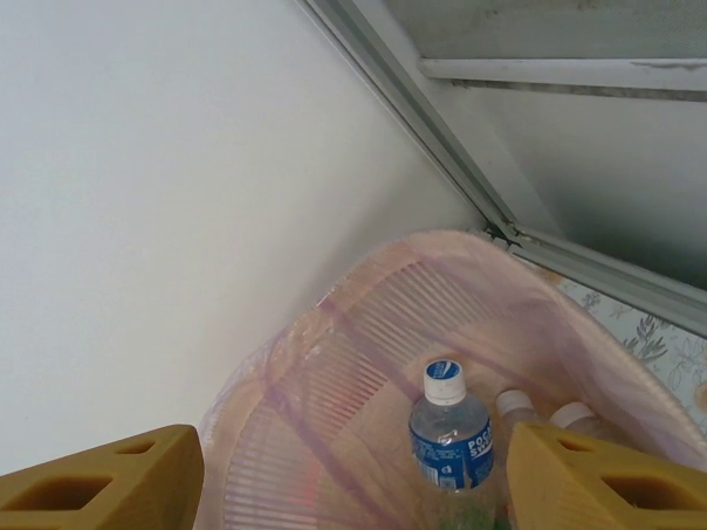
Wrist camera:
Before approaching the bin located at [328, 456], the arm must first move 0.8 inches left and 8.5 inches down.
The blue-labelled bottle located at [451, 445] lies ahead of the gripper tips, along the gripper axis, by 7.1 inches.
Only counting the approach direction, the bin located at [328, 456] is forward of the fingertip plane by 7.8 inches.
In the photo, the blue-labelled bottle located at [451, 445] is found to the right of the gripper.
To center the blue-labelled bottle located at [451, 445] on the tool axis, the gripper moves 2.8 inches right and 7.3 inches down.
